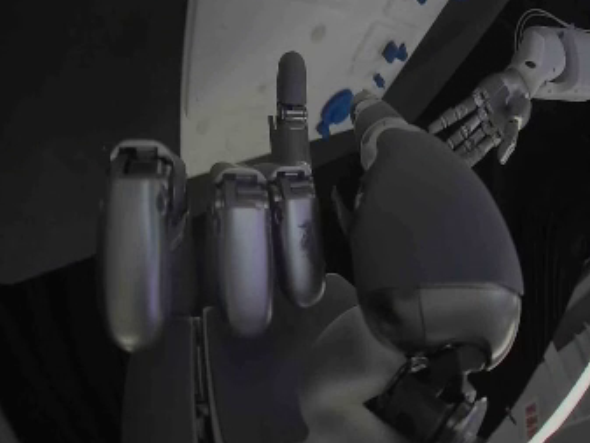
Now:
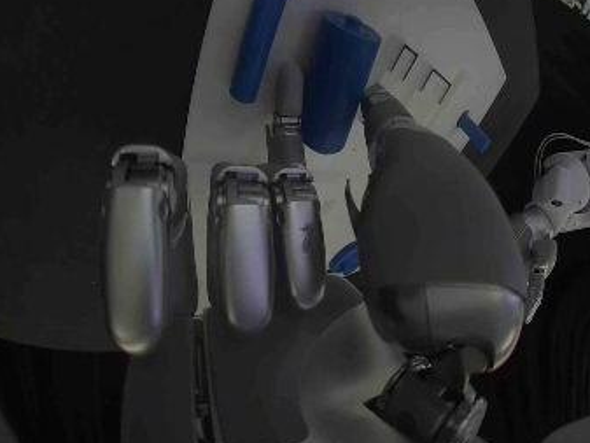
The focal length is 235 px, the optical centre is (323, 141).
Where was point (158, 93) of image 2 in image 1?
out of view
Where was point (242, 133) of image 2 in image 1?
out of view
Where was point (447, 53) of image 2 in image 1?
out of view
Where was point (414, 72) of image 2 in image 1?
out of view
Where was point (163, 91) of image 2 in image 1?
out of view
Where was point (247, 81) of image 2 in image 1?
out of view
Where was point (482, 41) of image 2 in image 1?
out of view
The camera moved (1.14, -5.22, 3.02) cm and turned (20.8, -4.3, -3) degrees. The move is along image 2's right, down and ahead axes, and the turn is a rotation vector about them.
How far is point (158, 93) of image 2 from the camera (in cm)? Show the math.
In image 1: out of view, so can't triangulate
Depth: about 10.3 cm
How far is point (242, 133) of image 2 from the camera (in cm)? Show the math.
In image 1: out of view, so can't triangulate
Depth: about 13.9 cm
